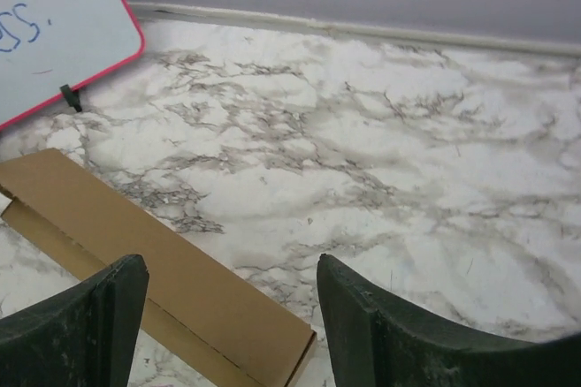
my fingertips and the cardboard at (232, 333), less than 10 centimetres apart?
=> yes
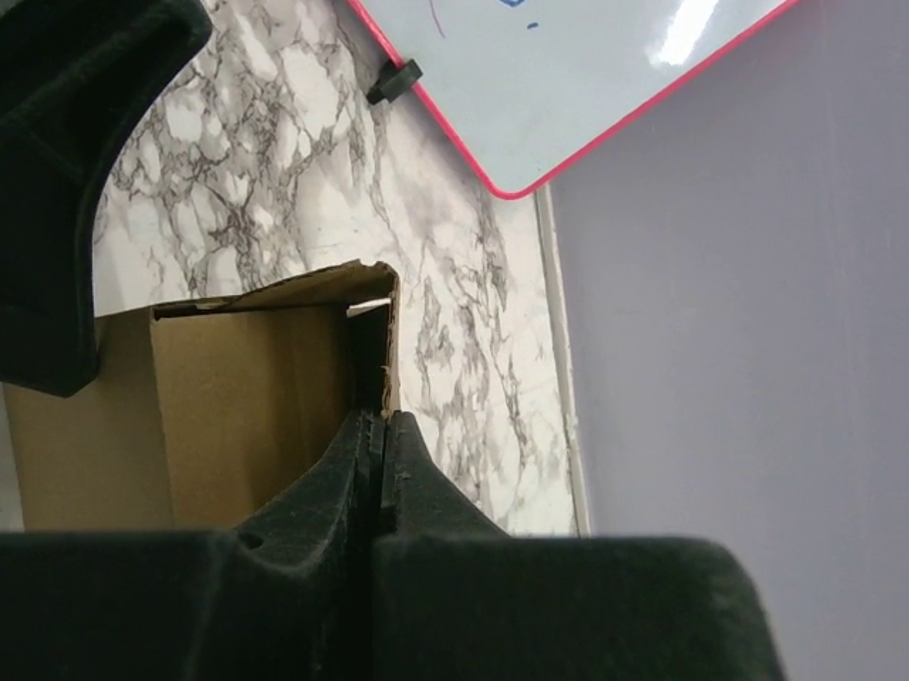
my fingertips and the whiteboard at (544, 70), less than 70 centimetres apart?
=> yes
